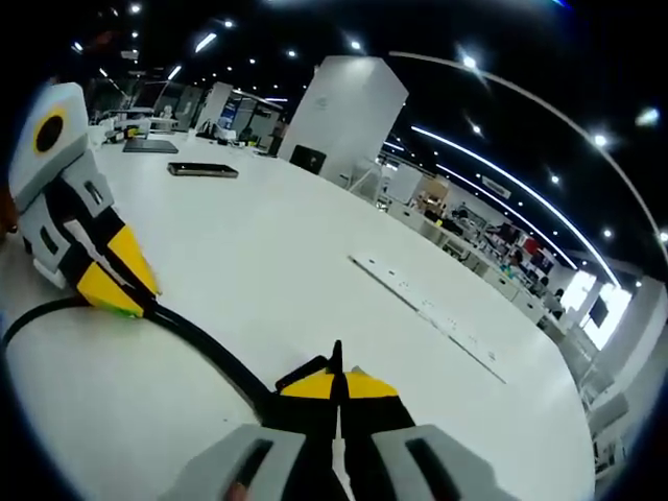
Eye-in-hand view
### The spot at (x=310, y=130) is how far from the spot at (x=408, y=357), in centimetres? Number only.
297.7

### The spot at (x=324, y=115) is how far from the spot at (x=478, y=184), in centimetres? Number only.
435.9

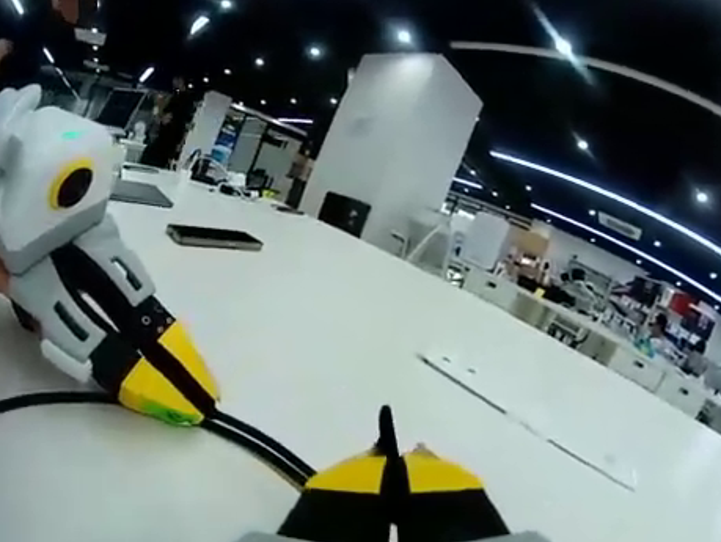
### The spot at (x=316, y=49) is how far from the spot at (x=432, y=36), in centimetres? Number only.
163.8

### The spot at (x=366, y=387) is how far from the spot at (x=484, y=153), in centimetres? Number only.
519.7

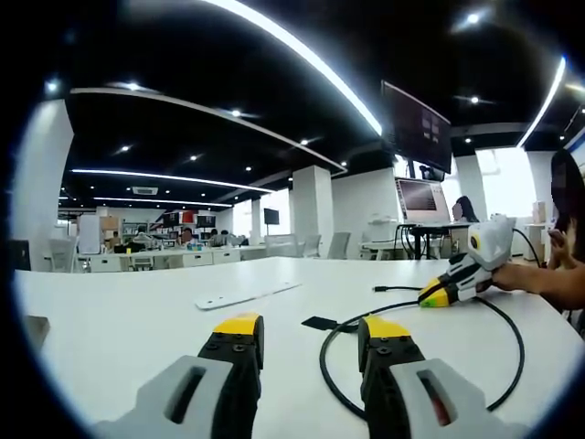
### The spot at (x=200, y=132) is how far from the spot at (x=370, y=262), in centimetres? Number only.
345.8

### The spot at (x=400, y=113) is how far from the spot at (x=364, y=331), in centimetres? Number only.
92.8

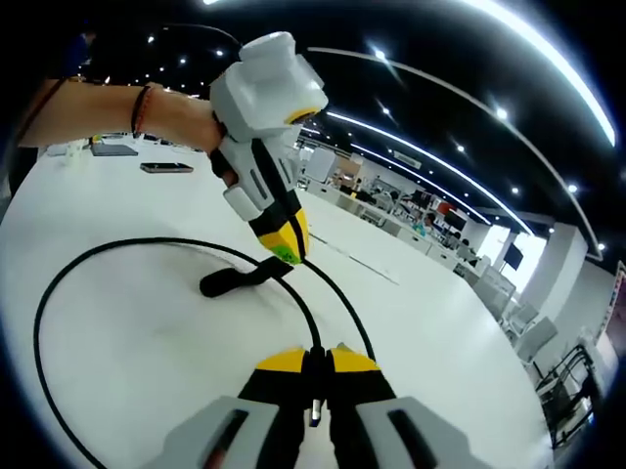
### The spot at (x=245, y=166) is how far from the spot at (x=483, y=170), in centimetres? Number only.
494.2

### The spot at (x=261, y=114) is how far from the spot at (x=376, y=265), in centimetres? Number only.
37.8

